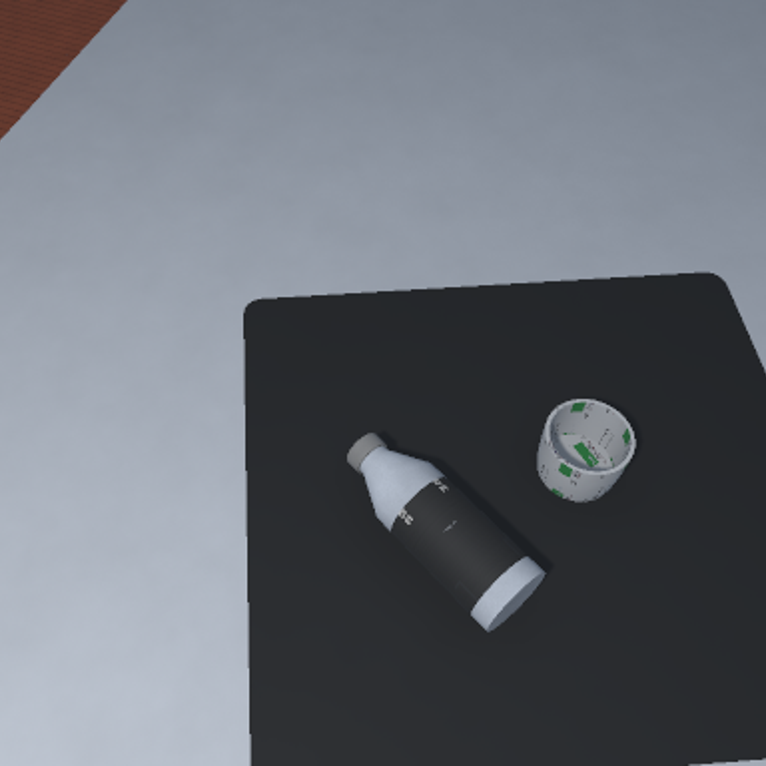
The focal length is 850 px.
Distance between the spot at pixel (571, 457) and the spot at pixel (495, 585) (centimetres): 15.6
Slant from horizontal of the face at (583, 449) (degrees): 1
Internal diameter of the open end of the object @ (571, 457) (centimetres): 6.0
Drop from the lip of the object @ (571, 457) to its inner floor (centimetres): 4.3
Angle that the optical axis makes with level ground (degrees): 55
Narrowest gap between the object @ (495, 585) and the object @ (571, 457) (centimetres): 6.7
